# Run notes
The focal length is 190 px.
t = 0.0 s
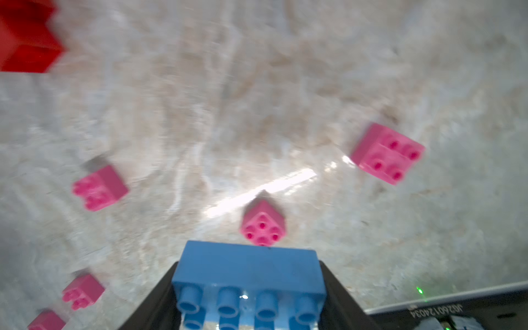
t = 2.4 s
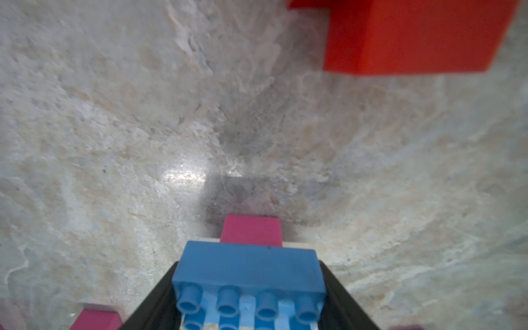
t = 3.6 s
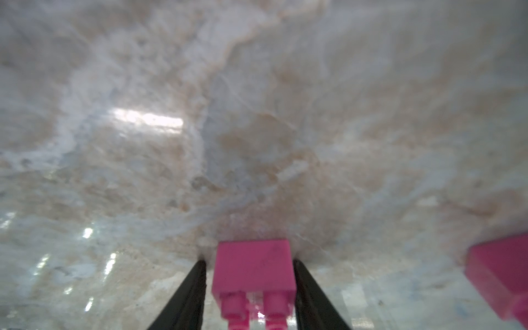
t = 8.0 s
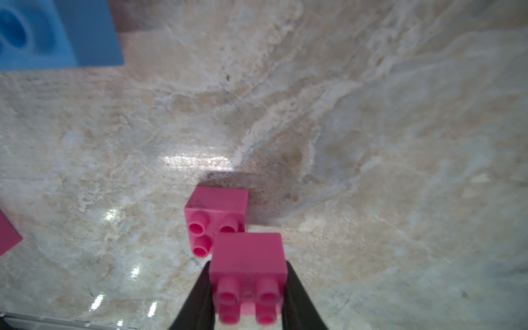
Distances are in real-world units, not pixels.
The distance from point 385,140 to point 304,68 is 5 cm.
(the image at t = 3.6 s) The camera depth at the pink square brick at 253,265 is 8 cm.
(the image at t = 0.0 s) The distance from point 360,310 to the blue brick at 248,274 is 4 cm.
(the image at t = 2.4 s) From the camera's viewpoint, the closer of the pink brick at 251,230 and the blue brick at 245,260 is the blue brick.
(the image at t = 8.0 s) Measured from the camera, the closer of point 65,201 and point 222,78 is point 222,78.
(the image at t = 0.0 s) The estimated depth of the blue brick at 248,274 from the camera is 8 cm.
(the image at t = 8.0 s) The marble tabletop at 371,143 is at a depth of 9 cm.
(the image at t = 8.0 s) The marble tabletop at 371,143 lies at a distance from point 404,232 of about 6 cm.
